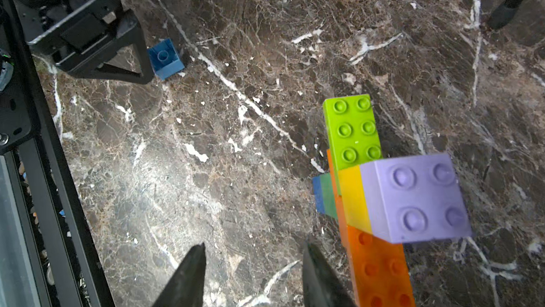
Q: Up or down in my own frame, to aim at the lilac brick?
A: Up.
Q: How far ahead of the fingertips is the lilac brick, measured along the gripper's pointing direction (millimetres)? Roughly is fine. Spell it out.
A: Fourteen millimetres.
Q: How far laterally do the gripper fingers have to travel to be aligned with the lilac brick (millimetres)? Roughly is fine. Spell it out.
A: Right sixty-seven millimetres.
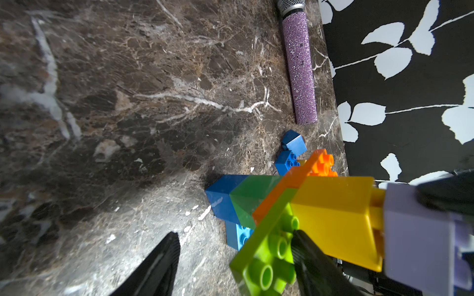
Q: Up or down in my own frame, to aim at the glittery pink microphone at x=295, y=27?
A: Up.
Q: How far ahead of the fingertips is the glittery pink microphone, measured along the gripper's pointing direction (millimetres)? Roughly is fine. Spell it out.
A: Two hundred eighty-three millimetres.
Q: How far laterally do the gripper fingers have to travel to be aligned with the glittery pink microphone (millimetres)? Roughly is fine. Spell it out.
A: Right one hundred ten millimetres.
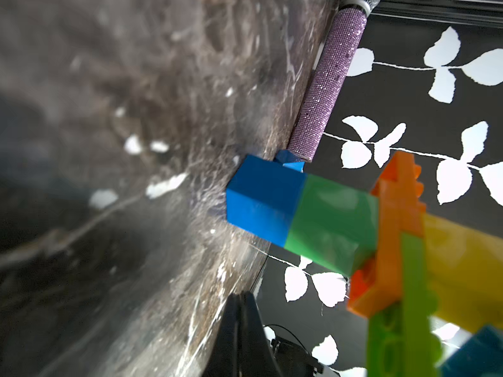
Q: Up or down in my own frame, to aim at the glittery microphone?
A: Up.
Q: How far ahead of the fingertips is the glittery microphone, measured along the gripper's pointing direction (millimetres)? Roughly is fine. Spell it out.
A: Two hundred thirty-one millimetres.
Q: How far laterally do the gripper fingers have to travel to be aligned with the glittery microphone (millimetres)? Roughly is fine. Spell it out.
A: Right one hundred ten millimetres.
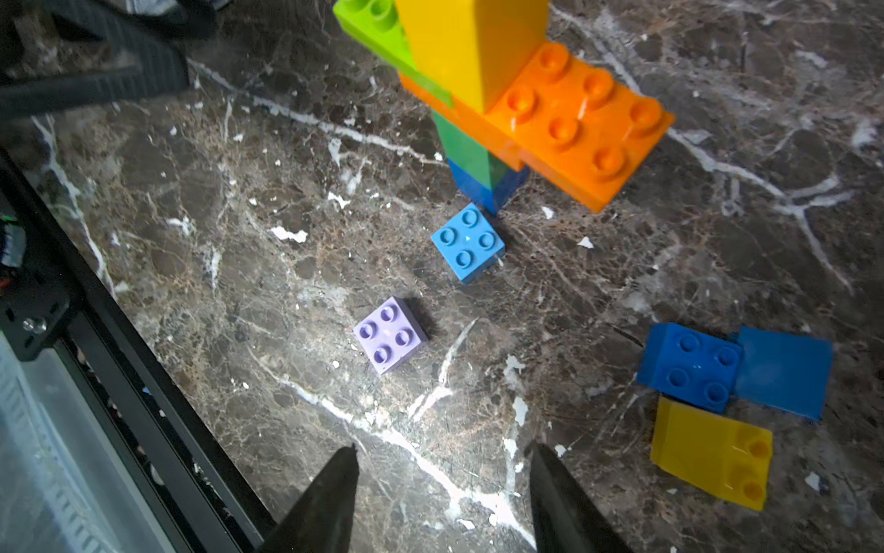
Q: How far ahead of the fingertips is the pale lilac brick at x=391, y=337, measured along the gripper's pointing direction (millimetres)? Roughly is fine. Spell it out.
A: Eighty-seven millimetres.
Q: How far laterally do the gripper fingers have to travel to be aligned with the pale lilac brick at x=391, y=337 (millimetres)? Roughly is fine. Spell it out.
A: Left twenty-eight millimetres.
